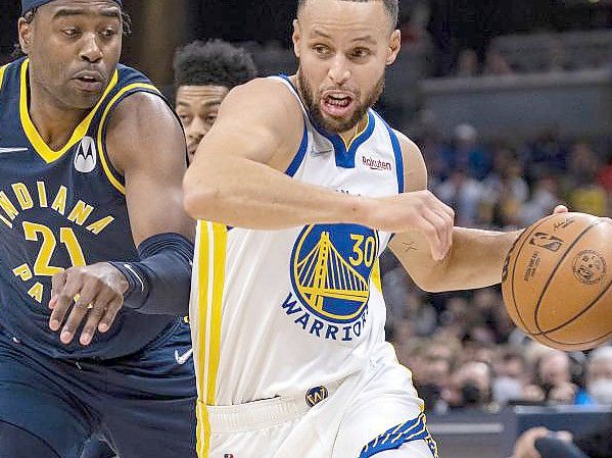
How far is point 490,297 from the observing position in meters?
13.6

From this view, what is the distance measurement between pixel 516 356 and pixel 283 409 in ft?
24.8

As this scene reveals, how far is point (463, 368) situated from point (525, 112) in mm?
9433

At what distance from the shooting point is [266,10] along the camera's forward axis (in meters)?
23.3

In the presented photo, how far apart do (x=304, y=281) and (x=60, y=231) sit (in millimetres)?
850

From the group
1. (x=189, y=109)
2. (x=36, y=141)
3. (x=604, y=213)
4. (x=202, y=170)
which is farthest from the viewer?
(x=604, y=213)

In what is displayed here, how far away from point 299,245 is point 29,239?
3.08 ft

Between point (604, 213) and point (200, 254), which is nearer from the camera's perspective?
point (200, 254)

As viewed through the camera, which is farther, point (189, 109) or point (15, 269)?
point (189, 109)

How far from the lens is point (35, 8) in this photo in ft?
13.0

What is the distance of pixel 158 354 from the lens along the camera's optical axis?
4157mm

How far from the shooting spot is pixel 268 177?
10.5ft

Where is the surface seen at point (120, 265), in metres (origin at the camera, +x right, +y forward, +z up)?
(-0.51, 3.41, -0.10)

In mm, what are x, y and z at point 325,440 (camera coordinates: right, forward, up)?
(56, 3549, -605)

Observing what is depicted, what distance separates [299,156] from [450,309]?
10547 millimetres

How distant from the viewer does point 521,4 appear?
21.9 metres

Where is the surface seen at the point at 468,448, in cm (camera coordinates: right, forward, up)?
(106, 809, -144)

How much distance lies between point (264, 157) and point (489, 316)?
10.3m

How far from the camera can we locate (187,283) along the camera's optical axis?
3.63 metres

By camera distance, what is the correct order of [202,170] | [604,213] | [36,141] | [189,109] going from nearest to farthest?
[202,170] < [36,141] < [189,109] < [604,213]

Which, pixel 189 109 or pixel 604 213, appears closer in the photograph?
pixel 189 109

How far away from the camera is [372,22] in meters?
3.54

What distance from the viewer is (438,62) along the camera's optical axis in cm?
2030
